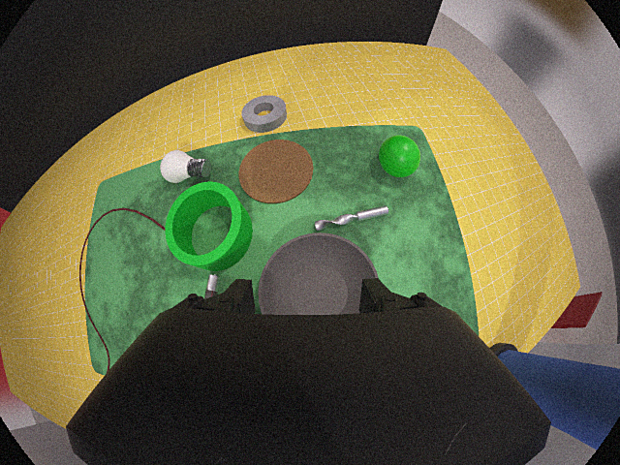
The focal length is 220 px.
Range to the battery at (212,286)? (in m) Around 0.238 m.
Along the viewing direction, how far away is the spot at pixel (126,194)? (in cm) It's roughly 29.1 cm from the lens.
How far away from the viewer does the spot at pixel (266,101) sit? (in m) Depth: 0.312 m.
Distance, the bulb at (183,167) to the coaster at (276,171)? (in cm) The distance is about 12.8 cm.
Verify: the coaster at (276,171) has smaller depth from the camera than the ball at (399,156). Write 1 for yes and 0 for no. 0
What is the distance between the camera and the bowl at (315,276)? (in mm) The camera is 250 mm from the bowl at (315,276).
